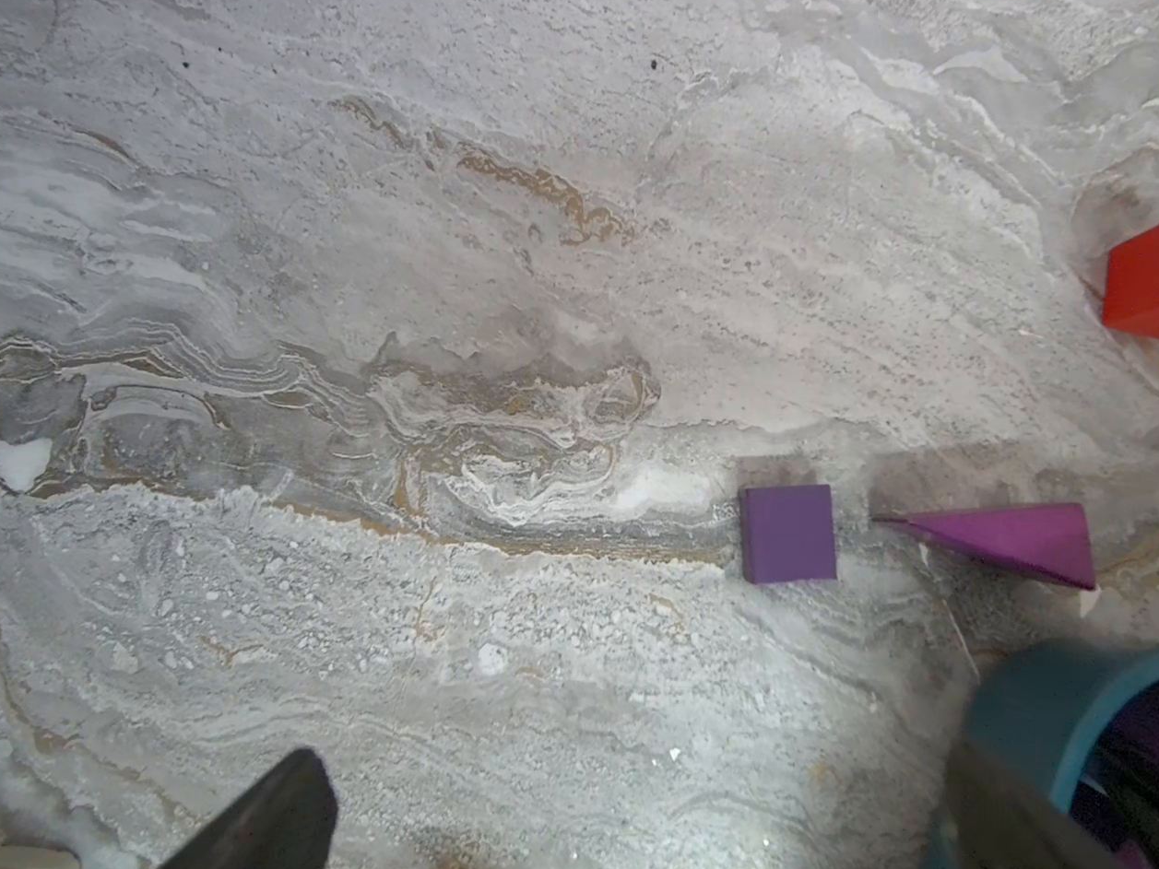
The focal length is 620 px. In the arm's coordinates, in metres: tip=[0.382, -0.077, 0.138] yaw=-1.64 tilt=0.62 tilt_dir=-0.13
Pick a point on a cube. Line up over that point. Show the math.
Cube: pixel (787, 534)
Spot straight below the gripper: (623, 632)
Offset right in the picture ≈ 0.054 m
Offset up in the picture ≈ 0.032 m
Picture right, in the arm's axes = (cos(yaw), sin(yaw)) = (cos(-1.64), sin(-1.64)) = (-0.069, -0.998)
Picture up, in the arm's axes = (-sin(yaw), cos(yaw)) = (0.998, -0.069)
Move = offset right × picture right + offset up × picture up = 0.054 × (-0.069, -0.998) + 0.032 × (0.998, -0.069) = (0.028, -0.056) m
Goal = tip + move = (0.382, -0.077) + (0.028, -0.056) = (0.410, -0.133) m
Distance to move = √(0.028² + (-0.056)²) = 0.063 m
Lined up to begin with (within 0.02 m)? 0.063 ≥ 0.02, so no
